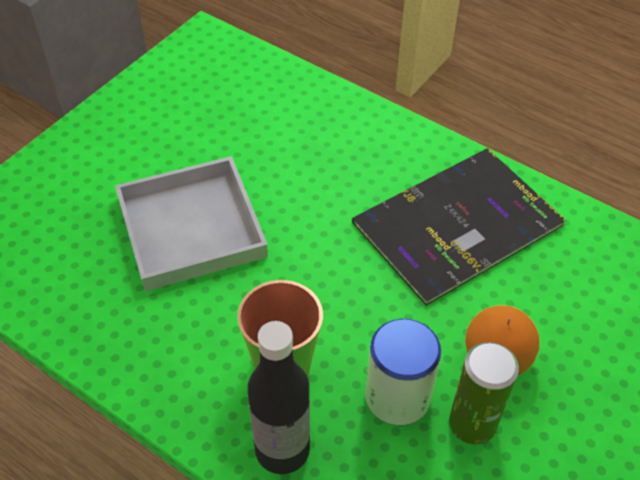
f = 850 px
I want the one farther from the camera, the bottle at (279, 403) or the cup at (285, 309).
The cup
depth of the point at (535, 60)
Roughly 2748 millimetres
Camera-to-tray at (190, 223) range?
Roughly 1120 millimetres
